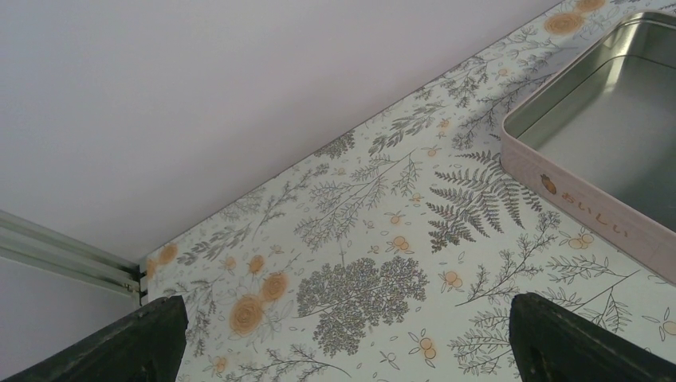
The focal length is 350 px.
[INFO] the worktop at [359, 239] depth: 359 millimeters.
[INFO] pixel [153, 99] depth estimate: 336 millimeters.
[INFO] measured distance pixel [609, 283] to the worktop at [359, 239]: 211 millimeters.
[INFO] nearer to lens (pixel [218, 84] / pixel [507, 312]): Pixel [507, 312].
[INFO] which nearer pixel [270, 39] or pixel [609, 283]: Pixel [609, 283].
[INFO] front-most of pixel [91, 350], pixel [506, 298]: Pixel [91, 350].
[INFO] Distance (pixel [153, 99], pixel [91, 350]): 327 millimeters.
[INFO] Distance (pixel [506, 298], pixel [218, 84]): 335 millimeters.
